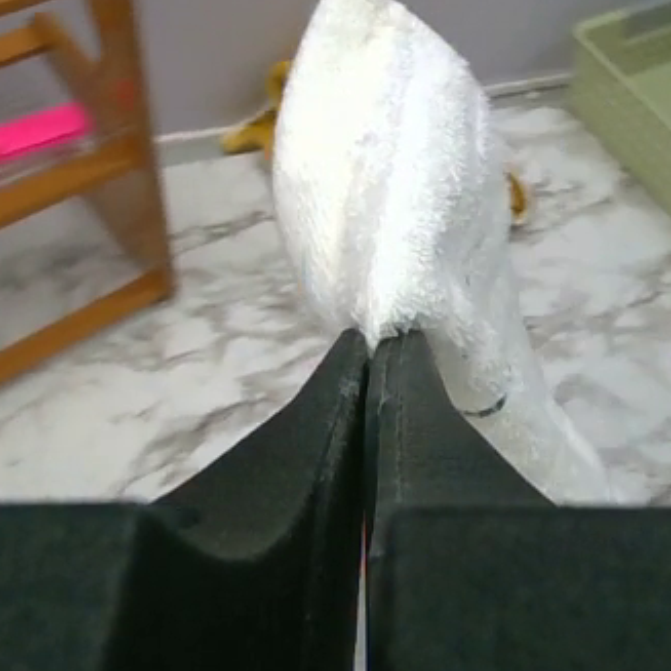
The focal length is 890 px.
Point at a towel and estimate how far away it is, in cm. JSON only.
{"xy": [390, 210], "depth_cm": 14.9}
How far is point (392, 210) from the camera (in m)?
0.149
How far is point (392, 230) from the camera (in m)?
0.148
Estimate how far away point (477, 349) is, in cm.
15.5
